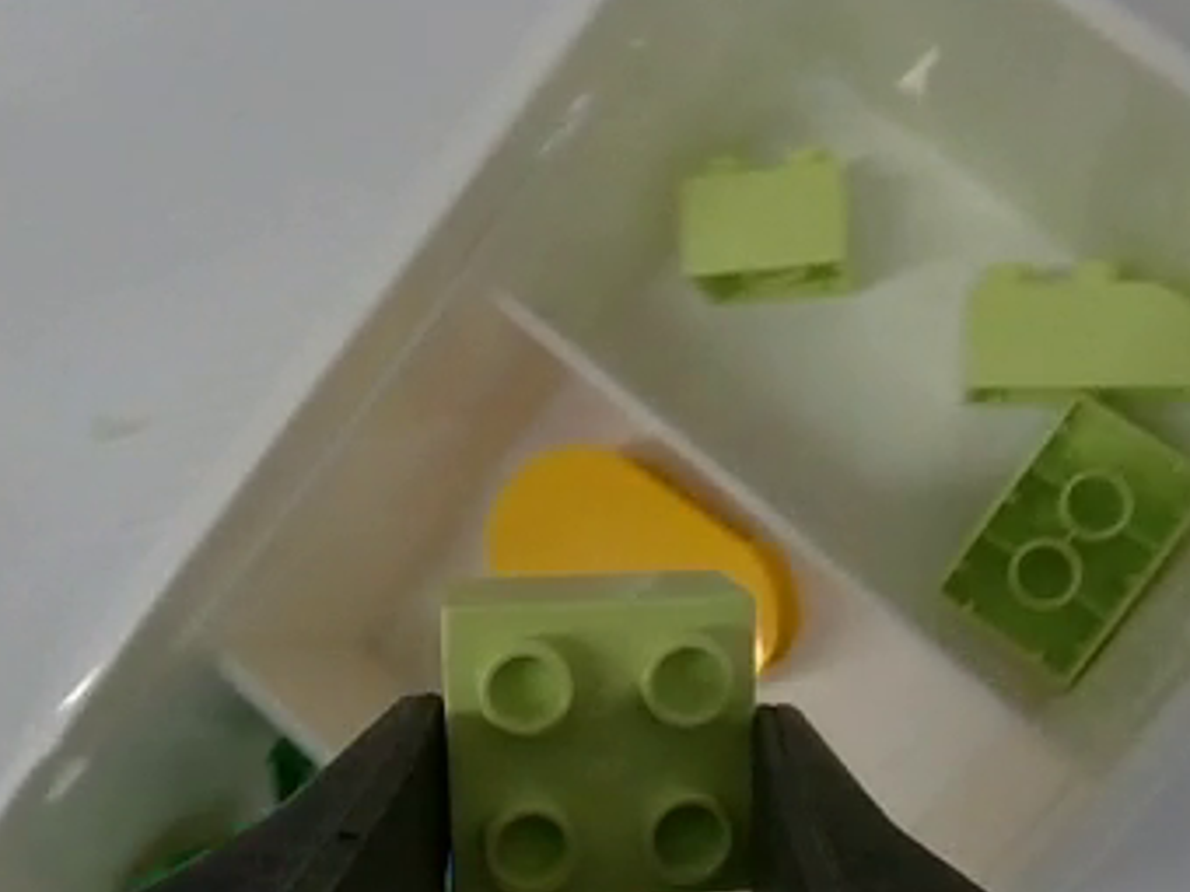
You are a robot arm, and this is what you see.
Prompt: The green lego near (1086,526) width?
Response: 31 mm

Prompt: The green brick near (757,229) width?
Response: 31 mm

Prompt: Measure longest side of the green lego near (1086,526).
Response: 46 mm

